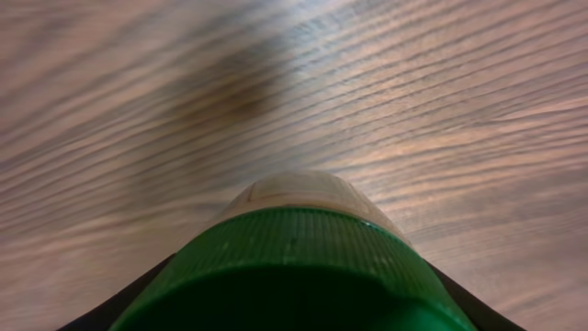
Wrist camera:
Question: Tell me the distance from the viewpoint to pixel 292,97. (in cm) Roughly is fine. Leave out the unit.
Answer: 19

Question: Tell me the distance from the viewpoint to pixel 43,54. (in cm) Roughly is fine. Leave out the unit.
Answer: 17

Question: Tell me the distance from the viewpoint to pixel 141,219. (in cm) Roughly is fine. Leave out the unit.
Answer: 21

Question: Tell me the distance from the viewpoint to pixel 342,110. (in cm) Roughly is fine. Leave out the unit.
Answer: 20

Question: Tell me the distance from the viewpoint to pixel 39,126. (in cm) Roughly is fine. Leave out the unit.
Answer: 18

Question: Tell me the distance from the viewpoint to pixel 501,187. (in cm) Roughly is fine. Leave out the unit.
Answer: 23

